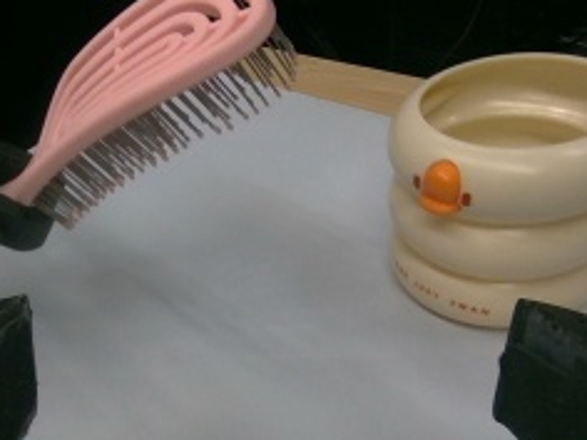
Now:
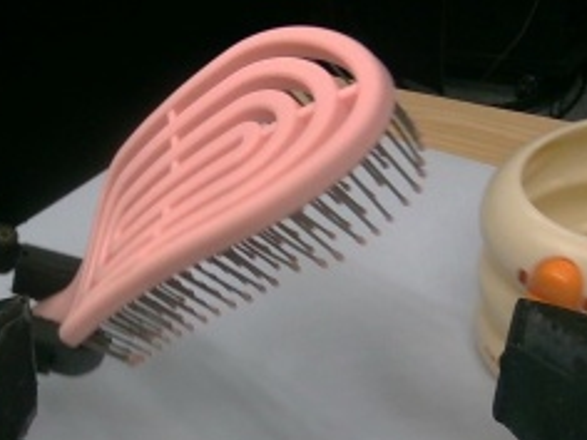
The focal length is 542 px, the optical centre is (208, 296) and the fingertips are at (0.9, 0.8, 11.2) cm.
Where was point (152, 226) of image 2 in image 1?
[96, 107]
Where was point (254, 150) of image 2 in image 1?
[176, 50]
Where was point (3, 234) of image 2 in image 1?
out of view
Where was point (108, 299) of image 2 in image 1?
[56, 155]
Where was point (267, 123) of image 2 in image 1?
[187, 33]
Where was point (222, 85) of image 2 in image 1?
[157, 9]
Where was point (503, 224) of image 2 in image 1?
[403, 142]
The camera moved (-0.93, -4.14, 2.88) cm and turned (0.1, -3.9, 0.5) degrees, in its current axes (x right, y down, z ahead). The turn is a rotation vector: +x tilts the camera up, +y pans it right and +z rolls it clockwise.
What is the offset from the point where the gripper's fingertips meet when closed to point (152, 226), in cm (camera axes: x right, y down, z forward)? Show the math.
In image 1: (96, 107)
Lens distortion: small
Corrected for the turn = (96, 107) rotated by (-0.1, 3.9, -0.5) degrees = (132, 111)
Shift in y = 111 - 226 = -115 px
Pixels from centre = 111 - 296 = -185 px
Depth = (focal length * move down - pixels from centre * move ahead) / shift = (542 * (-4.14) - (-185) * 2.88) / (-115) = (-2243.88 - (-532.8)) / (-115) = -1711.08 / (-115) = 14.9 cm
Right of the camera = (x - centre x) * depth / focal length = (152 - 208) * 14.9 / 542 = -1.5 cm
Down from the camera = (y - centre y) * depth / focal length = (226 - 296) * 14.9 / 542 = -1.9 cm
Offset = (right, down, depth) - fingertips = (-1.5, -1.9, 14.9) - (0.9, 0.8, 11.2) = (-2.4, -2.7, 3.7) cm
Between the fingers? no
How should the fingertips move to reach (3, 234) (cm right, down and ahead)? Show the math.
In image 1: out of view, so can't triangulate
Estimated depth ~ 20.3 cm
Right of the camera = (x - centre x) * depth / focal length = (3 - 208) * 20.3 / 542 = -7.7 cm
Down from the camera = (y - centre y) * depth / focal length = (234 - 296) * 20.3 / 542 = -2.3 cm
Offset = (right, down, depth) - fingertips = (-7.7, -2.3, 20.3) - (0.9, 0.8, 11.2) = (-8.6, -3.1, 9.1) cm
Between the fingers? no
